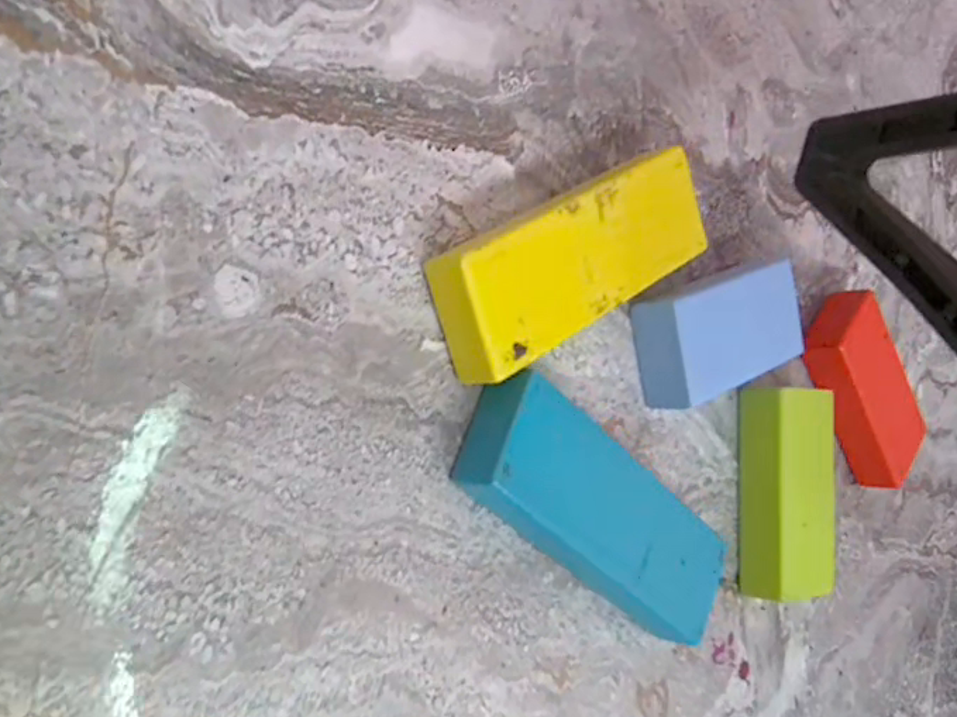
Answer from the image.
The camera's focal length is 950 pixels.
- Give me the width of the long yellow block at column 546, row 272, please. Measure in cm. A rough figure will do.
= 3
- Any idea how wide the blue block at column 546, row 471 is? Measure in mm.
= 32
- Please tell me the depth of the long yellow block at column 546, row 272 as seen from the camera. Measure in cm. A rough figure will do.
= 23
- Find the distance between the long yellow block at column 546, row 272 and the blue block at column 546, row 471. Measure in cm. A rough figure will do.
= 4
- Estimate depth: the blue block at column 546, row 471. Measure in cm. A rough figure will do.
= 22
